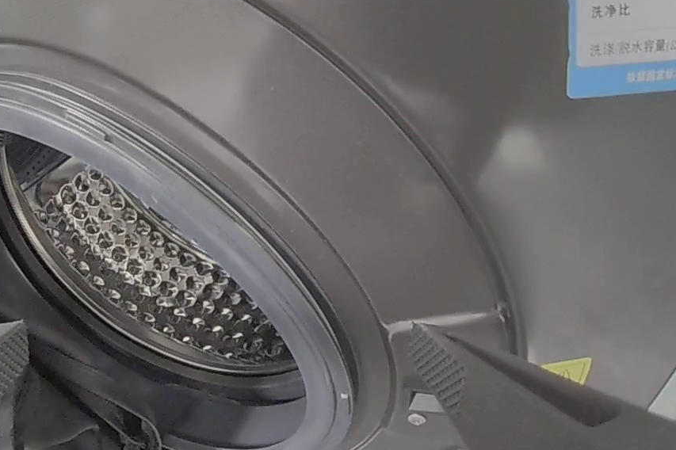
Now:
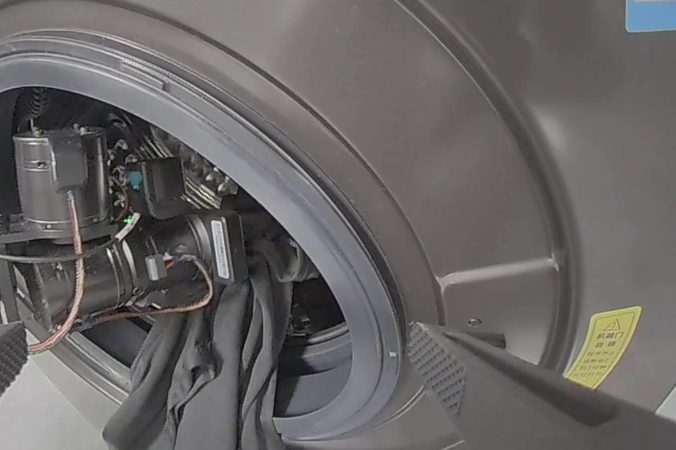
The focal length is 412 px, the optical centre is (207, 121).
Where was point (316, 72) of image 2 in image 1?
[256, 130]
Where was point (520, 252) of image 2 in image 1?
[464, 304]
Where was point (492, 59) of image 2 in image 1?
[429, 124]
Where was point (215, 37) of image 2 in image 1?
[157, 92]
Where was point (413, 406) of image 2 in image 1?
[371, 441]
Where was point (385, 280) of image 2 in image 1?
[333, 326]
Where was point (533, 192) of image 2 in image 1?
[475, 251]
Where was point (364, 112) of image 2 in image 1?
[304, 169]
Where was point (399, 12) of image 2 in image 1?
[334, 77]
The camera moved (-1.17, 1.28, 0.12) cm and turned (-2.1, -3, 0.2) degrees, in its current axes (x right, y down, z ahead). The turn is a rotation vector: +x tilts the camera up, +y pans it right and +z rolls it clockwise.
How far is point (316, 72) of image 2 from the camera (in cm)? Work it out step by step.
Same point in image 1: (256, 130)
Lens distortion: small
Without the rotation = (256, 130) rotated by (2.1, 3, -0.2) degrees = (278, 115)
Disparity in y = 115 − 72 = 43 px
Pixels from centre = 115 − 121 = -6 px
Depth = (focal length × move down − pixels from centre × move ahead) ÷ disparity = (412 × 1.28 − (-6) × 0.12) ÷ 43 = (527.36 − (-0.72)) ÷ 43 = 528.08 ÷ 43 = 12.3 cm
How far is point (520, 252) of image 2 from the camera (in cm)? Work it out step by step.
Same point in image 1: (464, 304)
Lens distortion: too large to triangulate
Depth ≈ 11.1 cm
